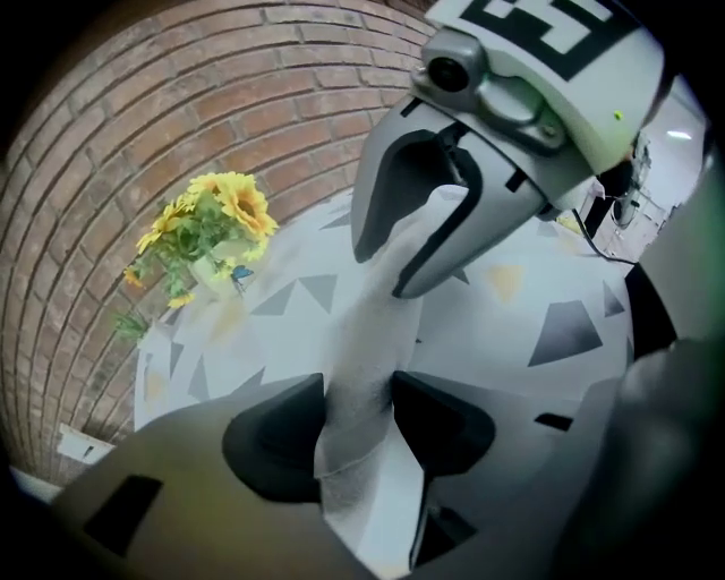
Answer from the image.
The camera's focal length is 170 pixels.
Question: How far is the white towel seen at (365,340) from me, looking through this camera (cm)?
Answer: Looks like 10.6 cm.

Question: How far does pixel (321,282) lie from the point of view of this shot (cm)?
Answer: 21.3 cm or so.

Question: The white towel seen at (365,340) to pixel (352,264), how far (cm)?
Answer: The distance is about 13.4 cm.

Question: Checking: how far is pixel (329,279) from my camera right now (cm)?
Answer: About 21.3 cm from the camera.

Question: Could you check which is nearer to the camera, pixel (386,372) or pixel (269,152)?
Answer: Pretty sure it's pixel (386,372).

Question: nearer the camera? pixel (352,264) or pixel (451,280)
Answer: Pixel (451,280) is closest.

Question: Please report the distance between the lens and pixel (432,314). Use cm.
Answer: Somewhere near 15.5 cm.

